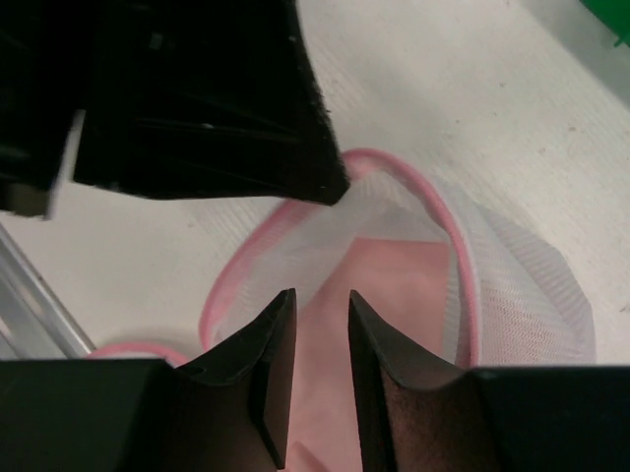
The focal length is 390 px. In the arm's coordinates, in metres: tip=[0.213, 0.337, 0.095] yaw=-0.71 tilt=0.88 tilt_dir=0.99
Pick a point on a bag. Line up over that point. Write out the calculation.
Bag: at (423, 282)
Where the gripper would land: (340, 273)
Gap right in the picture ≈ 0.046 m
Gap up in the picture ≈ -0.006 m
Picture right, in the arm's axes = (cos(yaw), sin(yaw)) = (cos(-0.71), sin(-0.71)) = (0.758, -0.652)
Picture up, in the arm's axes = (-sin(yaw), cos(yaw)) = (0.652, 0.758)
Move = gap right * picture right + gap up * picture up = 0.046 * (0.758, -0.652) + (-0.006) * (0.652, 0.758) = (0.031, -0.035) m
Target = tip + move = (0.213, 0.337) + (0.031, -0.035) = (0.244, 0.302) m
Length of the move = sqrt(0.031^2 + (-0.035)^2) = 0.047 m
Lined up to begin with (within 0.02 m)? 0.047 >= 0.02, so no
